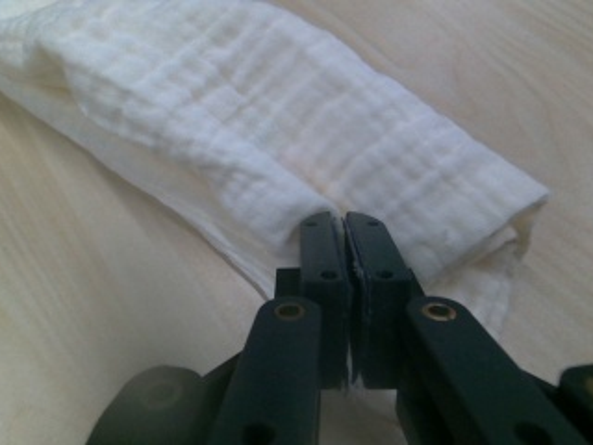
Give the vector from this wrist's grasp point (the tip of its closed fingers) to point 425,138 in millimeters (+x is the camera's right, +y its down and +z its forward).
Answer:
(26, -33, 3)

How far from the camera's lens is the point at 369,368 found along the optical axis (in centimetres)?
7.9

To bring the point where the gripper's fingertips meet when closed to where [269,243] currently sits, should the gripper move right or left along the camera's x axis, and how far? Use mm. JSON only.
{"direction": "left", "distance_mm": 18}

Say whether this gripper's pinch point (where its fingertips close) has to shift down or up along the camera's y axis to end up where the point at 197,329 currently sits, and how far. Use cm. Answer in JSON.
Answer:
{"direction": "down", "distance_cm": 2.1}

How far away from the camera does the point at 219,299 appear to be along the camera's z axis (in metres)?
0.116

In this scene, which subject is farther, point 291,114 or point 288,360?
point 291,114

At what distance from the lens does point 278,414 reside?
0.165ft

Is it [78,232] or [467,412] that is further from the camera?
[78,232]

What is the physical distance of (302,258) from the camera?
3.39 inches

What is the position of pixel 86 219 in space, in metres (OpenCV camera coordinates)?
(-0.068, -0.001, 0.130)

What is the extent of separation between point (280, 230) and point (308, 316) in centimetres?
3.8

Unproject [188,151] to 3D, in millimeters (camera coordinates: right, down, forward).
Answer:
(-33, -22, 123)

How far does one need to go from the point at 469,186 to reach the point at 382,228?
30mm

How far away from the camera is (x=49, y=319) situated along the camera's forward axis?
0.117 metres

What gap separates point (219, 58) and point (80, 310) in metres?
0.099

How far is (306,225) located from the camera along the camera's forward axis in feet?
0.328

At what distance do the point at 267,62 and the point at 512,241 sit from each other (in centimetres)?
10.1

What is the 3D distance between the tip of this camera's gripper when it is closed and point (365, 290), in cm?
3.4

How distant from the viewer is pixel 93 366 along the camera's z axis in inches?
4.35

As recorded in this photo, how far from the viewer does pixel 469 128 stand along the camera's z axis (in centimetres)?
13.3

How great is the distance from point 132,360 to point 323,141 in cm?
8.5

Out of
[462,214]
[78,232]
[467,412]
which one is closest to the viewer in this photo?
[467,412]

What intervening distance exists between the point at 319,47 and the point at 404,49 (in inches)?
1.39

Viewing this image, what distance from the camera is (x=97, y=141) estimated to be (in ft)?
0.440

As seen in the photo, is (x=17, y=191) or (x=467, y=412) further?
(x=17, y=191)

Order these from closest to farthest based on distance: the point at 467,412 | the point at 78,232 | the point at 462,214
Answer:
the point at 467,412
the point at 462,214
the point at 78,232

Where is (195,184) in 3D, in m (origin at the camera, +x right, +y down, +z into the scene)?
(-0.031, -0.012, 0.123)
